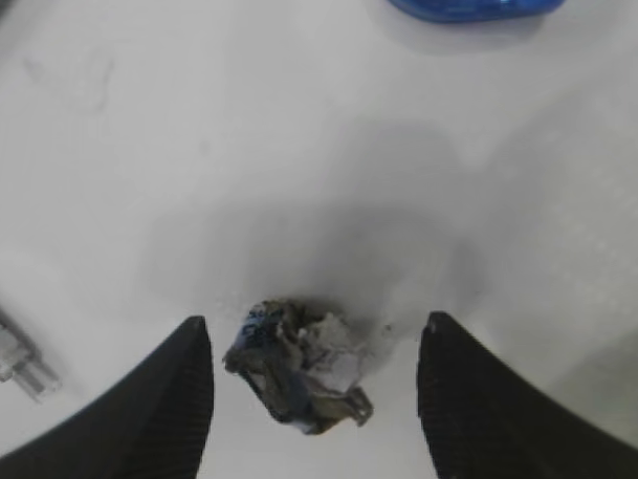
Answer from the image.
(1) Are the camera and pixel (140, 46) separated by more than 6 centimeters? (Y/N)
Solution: Y
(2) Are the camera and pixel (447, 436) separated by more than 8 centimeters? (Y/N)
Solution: Y
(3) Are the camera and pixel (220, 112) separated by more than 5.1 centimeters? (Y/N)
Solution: Y
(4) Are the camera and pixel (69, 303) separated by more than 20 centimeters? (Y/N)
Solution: N
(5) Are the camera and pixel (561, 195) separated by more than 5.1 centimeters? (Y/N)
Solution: Y
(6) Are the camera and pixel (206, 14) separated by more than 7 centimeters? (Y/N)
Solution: Y
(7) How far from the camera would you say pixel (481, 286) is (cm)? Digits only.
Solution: 13.6
